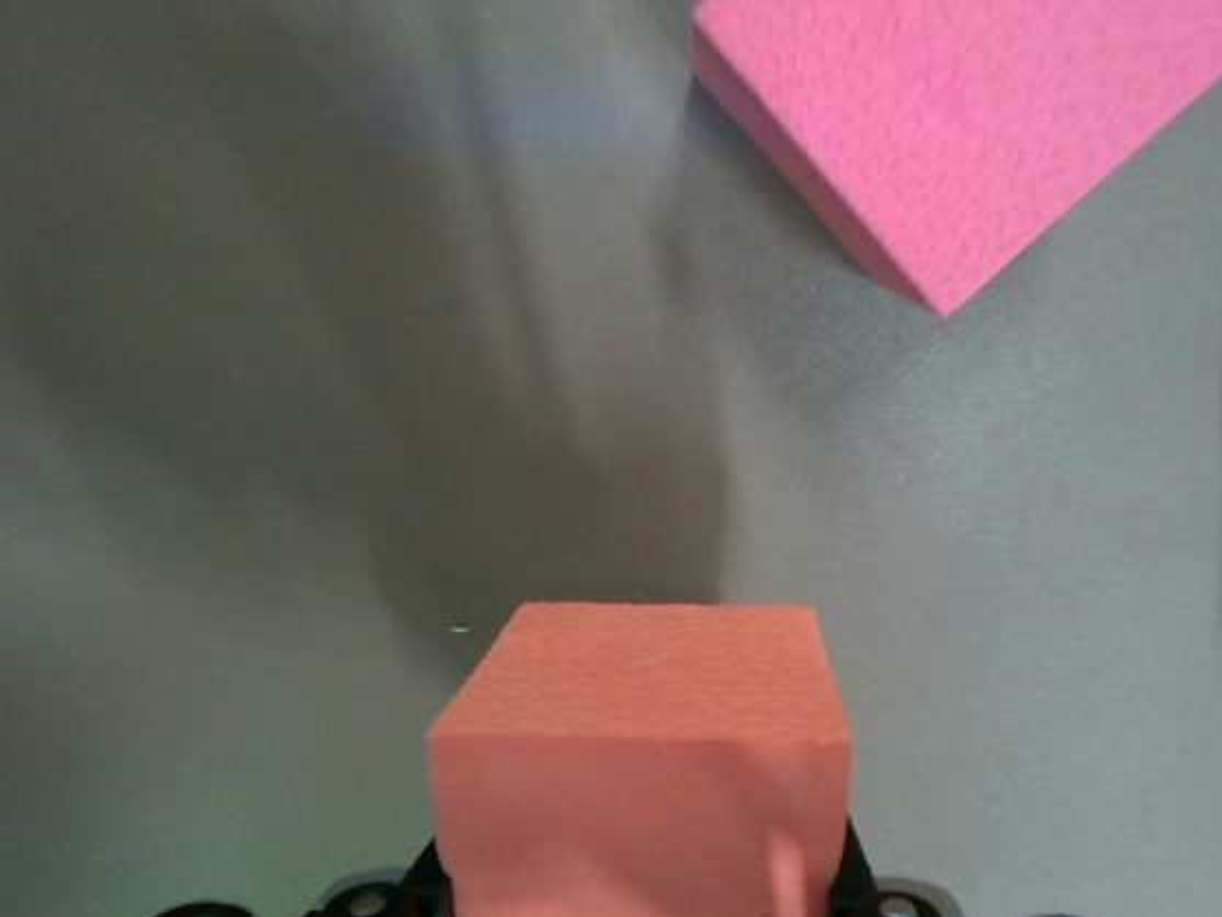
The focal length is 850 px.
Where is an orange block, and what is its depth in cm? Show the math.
Pixel: (641, 762)
Opposite edges: (437, 828), (843, 828)
Size in the image = 843 - 437 = 406 px
Physical size ~ 5.5 cm
Distance from the camera = focal length * physical size / size in the image = 850 * 5.5 / 406 = 11.5 cm
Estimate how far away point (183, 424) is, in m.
0.196
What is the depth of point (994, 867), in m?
0.248
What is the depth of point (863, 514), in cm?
20.9
